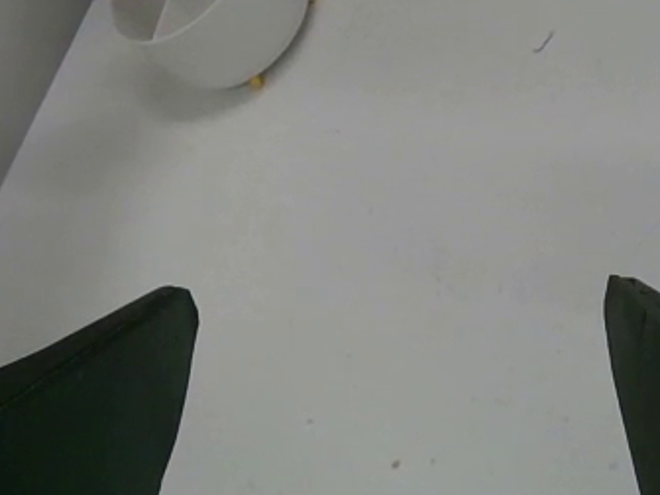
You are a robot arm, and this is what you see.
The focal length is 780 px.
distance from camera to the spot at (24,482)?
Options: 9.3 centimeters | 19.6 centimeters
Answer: 9.3 centimeters
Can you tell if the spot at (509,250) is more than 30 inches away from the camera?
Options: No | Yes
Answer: No
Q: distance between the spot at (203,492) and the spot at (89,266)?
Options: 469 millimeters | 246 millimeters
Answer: 246 millimeters
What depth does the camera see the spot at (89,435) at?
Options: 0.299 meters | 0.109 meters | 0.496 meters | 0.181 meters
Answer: 0.109 meters
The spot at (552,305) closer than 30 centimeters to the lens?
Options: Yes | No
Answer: No
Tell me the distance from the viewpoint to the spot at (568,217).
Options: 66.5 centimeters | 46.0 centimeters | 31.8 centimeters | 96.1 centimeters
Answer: 46.0 centimeters
